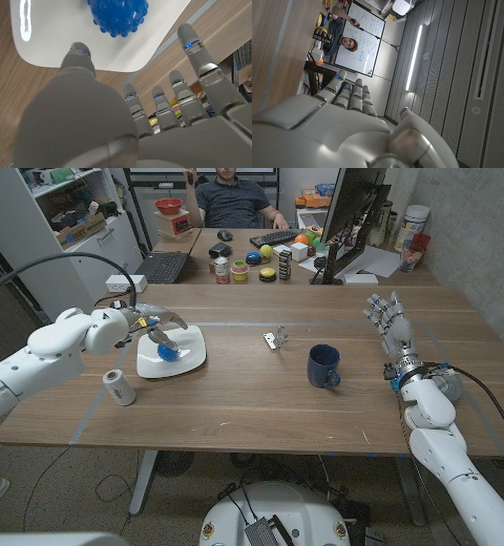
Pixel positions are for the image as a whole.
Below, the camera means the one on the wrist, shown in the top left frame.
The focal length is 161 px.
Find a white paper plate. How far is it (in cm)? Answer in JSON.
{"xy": [47, 14], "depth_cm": 17.3}
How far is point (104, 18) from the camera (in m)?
0.152
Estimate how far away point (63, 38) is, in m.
0.198
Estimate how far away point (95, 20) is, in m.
0.160
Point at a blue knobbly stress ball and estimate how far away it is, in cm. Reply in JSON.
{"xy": [118, 0], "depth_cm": 14.2}
